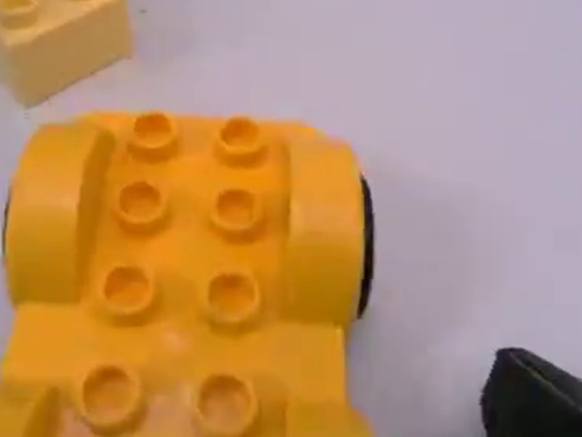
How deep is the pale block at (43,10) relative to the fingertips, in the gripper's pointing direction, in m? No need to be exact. 0.07 meters
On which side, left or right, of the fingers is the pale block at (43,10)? Left
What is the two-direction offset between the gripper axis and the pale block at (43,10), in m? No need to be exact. Left by 0.04 meters, then up by 0.04 meters
